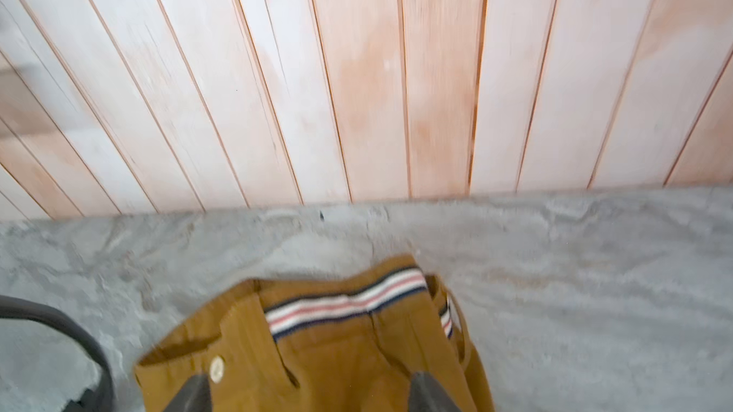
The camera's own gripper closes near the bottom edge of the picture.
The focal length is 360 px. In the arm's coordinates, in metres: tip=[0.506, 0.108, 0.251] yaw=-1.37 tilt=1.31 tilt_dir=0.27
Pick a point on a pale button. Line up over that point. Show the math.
Pale button: at (220, 367)
Where the gripper would land: below the image
Gap right in the image ≈ -0.095 m
Gap up in the image ≈ 0.066 m
Image right, in the arm's axes = (cos(yaw), sin(yaw)) = (cos(-1.37), sin(-1.37)) = (0.199, -0.980)
Image up, in the arm's axes = (-sin(yaw), cos(yaw)) = (0.980, 0.199)
Move = gap right * image right + gap up * image up = -0.095 * (0.199, -0.980) + 0.066 * (0.980, 0.199) = (0.046, 0.106) m
New position = tip + move = (0.506, 0.108) + (0.046, 0.106) = (0.552, 0.214) m
Length of the move = sqrt(0.046^2 + 0.106^2) = 0.116 m
Lined up already (within 0.02 m)? 0.116 >= 0.02, so no
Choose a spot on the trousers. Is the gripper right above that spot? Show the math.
Trousers: at (310, 353)
Where the gripper would land: below the image
Gap right in the image ≈ -0.030 m
Gap up in the image ≈ 0.062 m
Image right, in the arm's axes = (cos(yaw), sin(yaw)) = (cos(-1.37), sin(-1.37)) = (0.199, -0.980)
Image up, in the arm's axes = (-sin(yaw), cos(yaw)) = (0.980, 0.199)
Move = gap right * image right + gap up * image up = -0.030 * (0.199, -0.980) + 0.062 * (0.980, 0.199) = (0.055, 0.042) m
New position = tip + move = (0.506, 0.108) + (0.055, 0.042) = (0.561, 0.150) m
Length of the move = sqrt(0.055^2 + 0.042^2) = 0.069 m
Lined up (within 0.02 m)? 0.069 >= 0.02, so no
